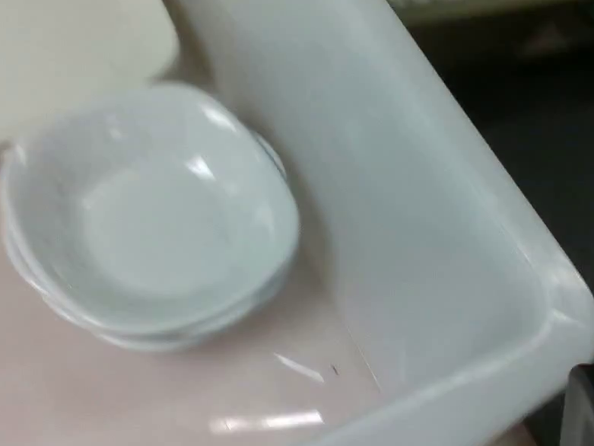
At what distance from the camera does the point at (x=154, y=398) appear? 33.8 centimetres
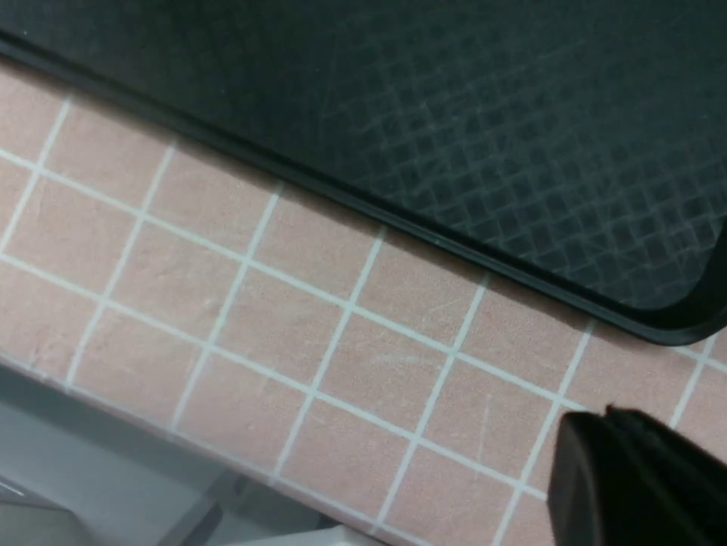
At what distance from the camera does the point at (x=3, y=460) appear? 53.3 centimetres
